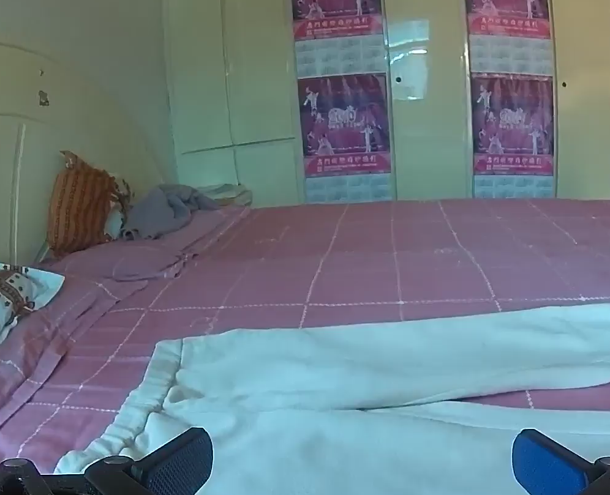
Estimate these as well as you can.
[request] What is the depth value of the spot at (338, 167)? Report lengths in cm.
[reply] 206 cm, roughly.
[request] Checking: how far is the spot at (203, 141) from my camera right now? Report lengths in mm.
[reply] 2101 mm or so.
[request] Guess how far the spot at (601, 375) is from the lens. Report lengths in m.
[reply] 0.46 m from the camera.
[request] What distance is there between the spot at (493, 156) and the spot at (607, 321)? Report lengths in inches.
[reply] Roughly 59 in.
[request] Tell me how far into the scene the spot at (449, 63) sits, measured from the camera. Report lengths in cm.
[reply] 185 cm.
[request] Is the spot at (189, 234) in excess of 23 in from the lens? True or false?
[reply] true
